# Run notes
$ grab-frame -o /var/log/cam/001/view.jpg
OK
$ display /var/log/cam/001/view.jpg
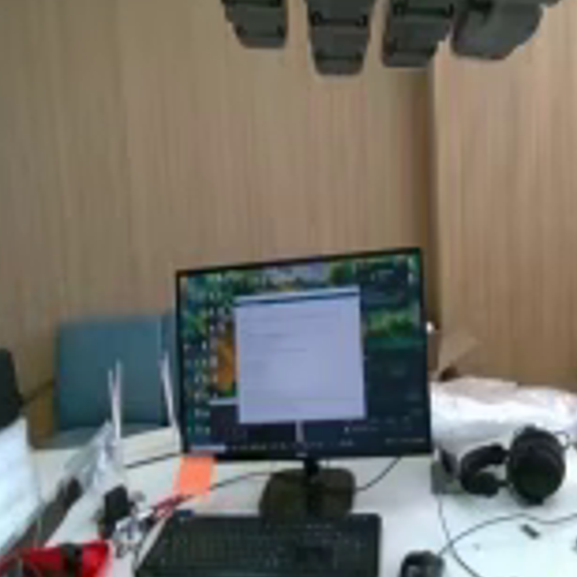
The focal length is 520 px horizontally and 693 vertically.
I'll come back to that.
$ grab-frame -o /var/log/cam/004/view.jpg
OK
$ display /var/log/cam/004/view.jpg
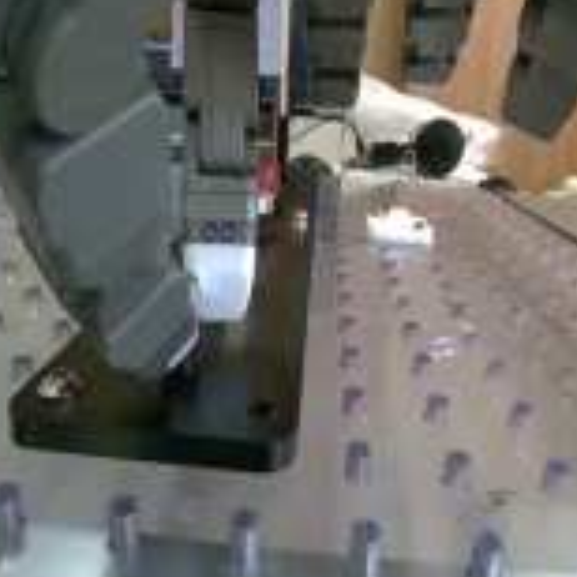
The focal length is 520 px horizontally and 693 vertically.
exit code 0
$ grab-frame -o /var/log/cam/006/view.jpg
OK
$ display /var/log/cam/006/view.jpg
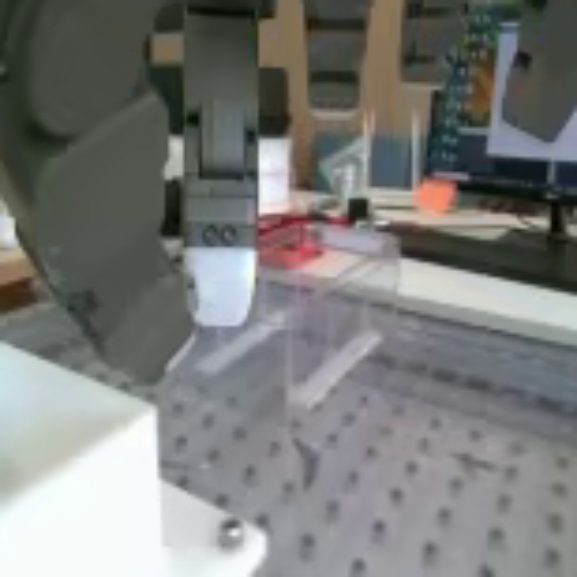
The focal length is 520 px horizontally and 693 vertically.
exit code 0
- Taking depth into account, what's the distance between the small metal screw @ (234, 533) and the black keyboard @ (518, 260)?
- approx 82 cm
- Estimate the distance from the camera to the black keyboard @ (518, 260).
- It's 90 cm away.
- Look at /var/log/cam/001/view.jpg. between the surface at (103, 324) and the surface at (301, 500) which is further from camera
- The surface at (103, 324) is deeper.
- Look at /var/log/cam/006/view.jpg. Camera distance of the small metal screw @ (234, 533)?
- The camera is 21 cm from the small metal screw @ (234, 533).
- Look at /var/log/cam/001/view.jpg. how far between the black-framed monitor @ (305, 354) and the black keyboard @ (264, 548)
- Around 31 cm, point to point.
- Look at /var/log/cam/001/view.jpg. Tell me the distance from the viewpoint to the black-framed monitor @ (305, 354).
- Close to 111 cm.
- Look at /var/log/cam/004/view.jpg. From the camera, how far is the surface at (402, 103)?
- Looks like 120 cm.
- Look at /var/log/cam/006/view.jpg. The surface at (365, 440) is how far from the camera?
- Somewhere near 31 cm.
